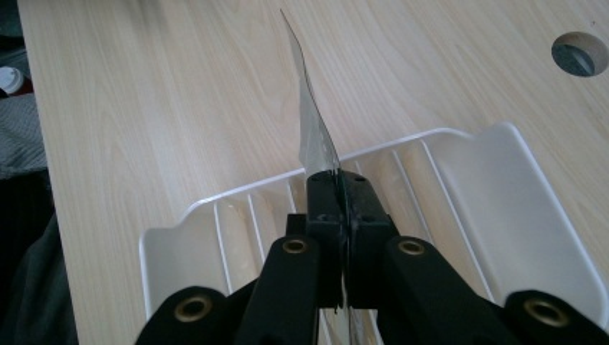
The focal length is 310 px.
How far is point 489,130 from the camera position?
0.670 ft

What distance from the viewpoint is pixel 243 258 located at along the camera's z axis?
0.268 metres

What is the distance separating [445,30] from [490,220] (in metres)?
0.193

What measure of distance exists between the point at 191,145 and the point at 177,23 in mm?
150

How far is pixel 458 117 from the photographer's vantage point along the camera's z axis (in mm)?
286

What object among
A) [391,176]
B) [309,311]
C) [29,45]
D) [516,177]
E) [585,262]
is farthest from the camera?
[29,45]

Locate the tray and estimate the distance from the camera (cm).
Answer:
(503, 157), 19.9 cm

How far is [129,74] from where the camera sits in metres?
0.334

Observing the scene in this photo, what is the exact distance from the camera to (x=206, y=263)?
0.874 feet

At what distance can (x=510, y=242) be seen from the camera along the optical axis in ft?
0.726

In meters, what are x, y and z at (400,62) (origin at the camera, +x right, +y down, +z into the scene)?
(0.095, -0.109, 0.306)

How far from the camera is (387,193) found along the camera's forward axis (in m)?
0.265

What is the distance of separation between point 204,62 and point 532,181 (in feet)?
1.002

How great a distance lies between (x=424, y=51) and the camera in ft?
1.009

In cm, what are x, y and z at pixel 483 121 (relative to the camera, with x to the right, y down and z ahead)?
(16.5, -4.8, 28.4)

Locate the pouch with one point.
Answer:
[309, 122]

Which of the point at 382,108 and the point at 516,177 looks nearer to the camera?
the point at 516,177

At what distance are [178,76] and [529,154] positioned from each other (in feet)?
1.030

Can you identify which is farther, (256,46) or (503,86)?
(256,46)
